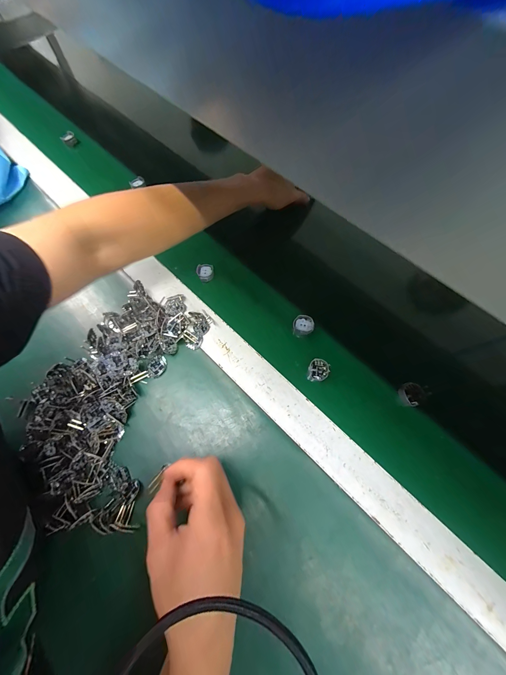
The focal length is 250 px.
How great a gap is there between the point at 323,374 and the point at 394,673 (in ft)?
0.911

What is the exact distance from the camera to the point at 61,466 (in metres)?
0.274

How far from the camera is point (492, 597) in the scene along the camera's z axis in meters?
0.250

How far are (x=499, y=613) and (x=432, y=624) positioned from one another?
0.073m

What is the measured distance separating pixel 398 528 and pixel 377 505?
2.7 centimetres

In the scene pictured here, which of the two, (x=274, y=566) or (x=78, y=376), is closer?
(x=274, y=566)

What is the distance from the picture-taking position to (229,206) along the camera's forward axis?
35.9cm

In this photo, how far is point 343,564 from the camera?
0.843ft

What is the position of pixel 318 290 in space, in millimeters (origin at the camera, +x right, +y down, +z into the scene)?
(224, -160, 854)

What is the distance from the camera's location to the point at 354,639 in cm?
23.5

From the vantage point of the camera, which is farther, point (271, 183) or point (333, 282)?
point (333, 282)

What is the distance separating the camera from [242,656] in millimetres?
242

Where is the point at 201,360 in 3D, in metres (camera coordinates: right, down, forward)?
(-0.069, 0.031, 0.337)

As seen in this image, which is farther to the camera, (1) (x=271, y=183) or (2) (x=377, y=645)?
(1) (x=271, y=183)

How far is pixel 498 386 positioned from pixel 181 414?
71.8 cm

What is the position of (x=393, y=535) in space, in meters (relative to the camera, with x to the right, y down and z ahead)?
(0.149, 0.211, 0.265)

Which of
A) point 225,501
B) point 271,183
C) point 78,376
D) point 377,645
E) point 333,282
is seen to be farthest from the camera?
point 333,282

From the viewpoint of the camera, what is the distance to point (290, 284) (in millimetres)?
873

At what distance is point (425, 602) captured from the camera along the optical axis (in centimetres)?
24.2

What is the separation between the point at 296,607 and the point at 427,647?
0.121 metres

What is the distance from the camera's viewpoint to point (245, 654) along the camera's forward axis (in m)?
0.241

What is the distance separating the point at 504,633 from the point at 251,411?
316mm

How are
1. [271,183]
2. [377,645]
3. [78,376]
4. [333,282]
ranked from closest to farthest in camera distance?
[377,645] → [78,376] → [271,183] → [333,282]
